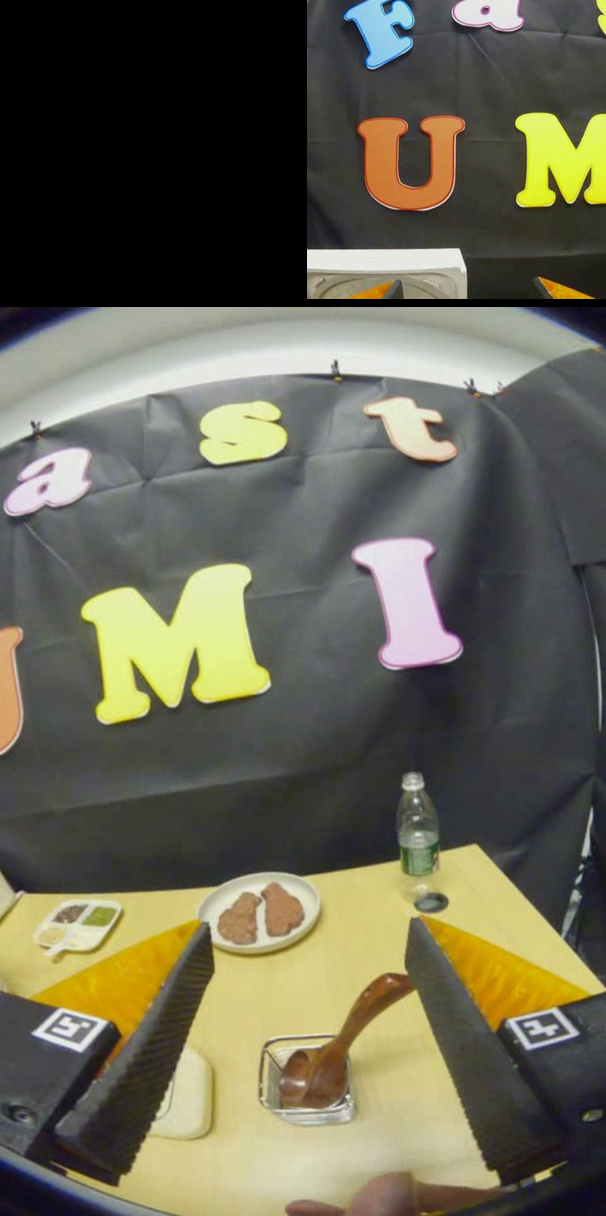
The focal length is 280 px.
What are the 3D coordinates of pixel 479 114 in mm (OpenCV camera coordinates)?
(63, -111, 746)

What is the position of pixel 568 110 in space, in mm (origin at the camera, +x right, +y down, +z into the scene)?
(312, -130, 714)

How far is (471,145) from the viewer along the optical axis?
742 millimetres

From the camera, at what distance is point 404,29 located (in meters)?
0.78

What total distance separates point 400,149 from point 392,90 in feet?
0.66

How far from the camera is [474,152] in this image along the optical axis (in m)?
0.74

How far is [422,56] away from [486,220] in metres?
0.57

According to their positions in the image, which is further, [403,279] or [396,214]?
[396,214]

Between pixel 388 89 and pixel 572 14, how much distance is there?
2.064 ft

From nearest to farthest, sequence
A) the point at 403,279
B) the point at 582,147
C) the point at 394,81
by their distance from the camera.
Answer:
1. the point at 403,279
2. the point at 582,147
3. the point at 394,81

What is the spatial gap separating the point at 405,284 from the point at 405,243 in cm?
49.6

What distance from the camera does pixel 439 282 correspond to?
0.27 metres

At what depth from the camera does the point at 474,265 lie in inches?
27.75

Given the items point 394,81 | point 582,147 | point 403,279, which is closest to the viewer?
point 403,279

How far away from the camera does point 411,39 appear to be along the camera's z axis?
2.534 ft

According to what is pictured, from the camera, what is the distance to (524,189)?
2.354ft

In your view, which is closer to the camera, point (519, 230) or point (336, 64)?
point (519, 230)

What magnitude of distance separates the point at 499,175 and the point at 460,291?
0.48 meters

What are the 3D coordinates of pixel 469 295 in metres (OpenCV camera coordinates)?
(0.030, 0.489, 0.699)

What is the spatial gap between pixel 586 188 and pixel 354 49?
34.06 inches

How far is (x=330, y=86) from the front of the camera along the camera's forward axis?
78.3 cm

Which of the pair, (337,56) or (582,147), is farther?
(337,56)

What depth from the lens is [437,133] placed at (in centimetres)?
75.4
